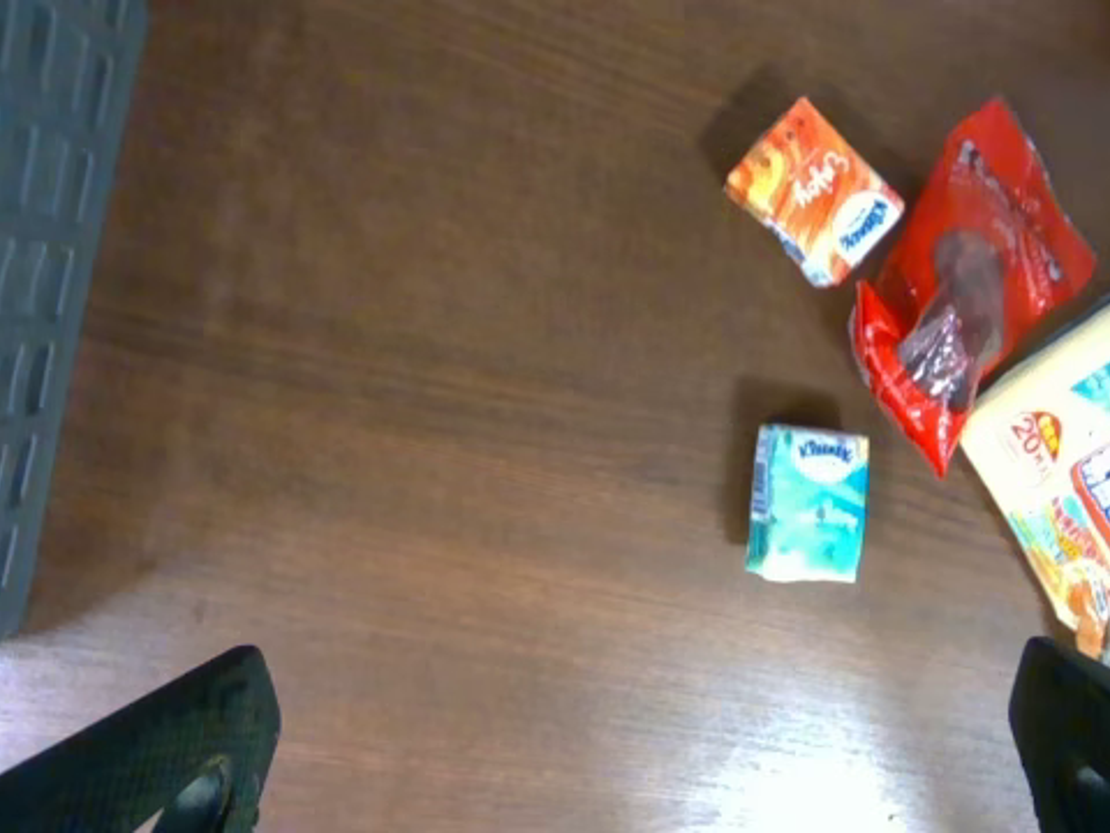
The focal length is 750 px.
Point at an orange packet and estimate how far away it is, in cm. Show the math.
Pixel: (803, 183)
Edges: (760, 139), (866, 250)
Span in the image = sqrt((866 - 760)**2 + (250 - 139)**2) = 153 px
True span ~ 7.2 cm
Distance from the camera = focal length * true span / span in the image = 750 * 7.2 / 153 = 35.3 cm
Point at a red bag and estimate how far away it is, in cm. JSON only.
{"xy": [988, 264], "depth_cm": 36.6}
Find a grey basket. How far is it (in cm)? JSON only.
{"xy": [24, 65], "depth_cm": 23.6}
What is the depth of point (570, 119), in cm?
35.7
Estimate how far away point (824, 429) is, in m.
0.397
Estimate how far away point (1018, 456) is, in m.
0.397
